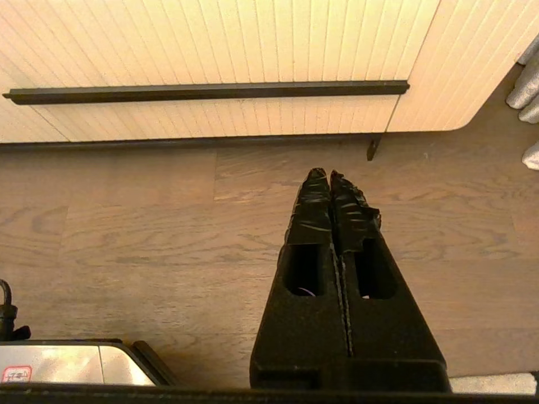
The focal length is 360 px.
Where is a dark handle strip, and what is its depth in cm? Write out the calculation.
Pixel: (386, 87)
Edge pixels: (4, 97), (408, 87)
Size in pixels = √((408 - 4)² + (97 - 87)²) = 404 px
Physical size ≈ 59.9 cm
Distance from the camera = focal length · physical size / size in pixels = 360 · 59.9 / 404 = 53.4 cm
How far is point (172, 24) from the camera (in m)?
0.43
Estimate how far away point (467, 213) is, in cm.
74.8
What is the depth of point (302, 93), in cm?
54.7
